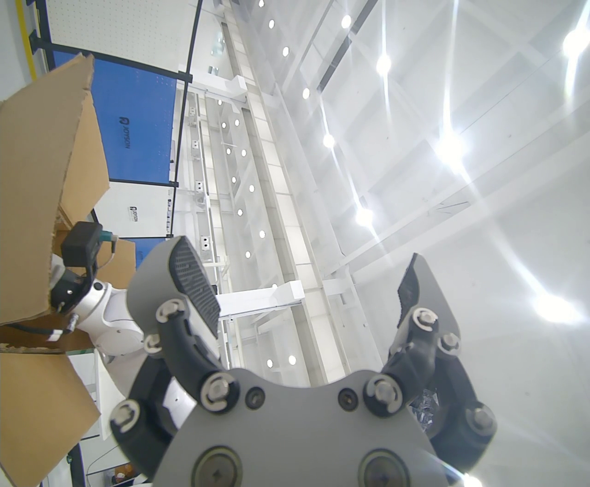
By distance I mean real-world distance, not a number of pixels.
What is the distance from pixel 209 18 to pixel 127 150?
7967 mm

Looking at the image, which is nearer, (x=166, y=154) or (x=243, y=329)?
(x=166, y=154)

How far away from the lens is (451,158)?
3435 mm

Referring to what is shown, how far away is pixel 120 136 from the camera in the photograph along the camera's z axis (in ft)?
6.778

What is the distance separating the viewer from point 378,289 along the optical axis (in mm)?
4585

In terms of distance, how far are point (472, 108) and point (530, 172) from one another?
126.2 cm

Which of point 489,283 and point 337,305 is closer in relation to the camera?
point 489,283

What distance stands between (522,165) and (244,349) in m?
7.449

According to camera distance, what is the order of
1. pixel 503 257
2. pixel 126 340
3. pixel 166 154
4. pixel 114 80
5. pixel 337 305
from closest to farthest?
pixel 126 340 < pixel 114 80 < pixel 166 154 < pixel 503 257 < pixel 337 305

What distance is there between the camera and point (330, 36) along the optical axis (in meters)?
4.881

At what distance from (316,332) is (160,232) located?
3.984m

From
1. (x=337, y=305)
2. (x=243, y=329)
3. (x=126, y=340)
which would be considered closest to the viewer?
(x=126, y=340)

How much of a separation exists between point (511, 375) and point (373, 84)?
5580 mm

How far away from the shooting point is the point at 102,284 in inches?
13.62

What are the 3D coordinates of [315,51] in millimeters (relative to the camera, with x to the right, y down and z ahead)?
(352, -4771, 5279)

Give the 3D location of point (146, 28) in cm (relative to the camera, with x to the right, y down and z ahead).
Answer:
(-115.0, -158.8, 148.7)

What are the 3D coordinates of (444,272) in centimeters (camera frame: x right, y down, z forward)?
(241.3, 49.0, 365.4)

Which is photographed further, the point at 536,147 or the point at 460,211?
the point at 460,211

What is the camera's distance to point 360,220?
4.805 m

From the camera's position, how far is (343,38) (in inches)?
181.96

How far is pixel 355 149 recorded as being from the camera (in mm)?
4782

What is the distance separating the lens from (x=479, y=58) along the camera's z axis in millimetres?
2929

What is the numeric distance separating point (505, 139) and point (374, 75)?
8.862 ft
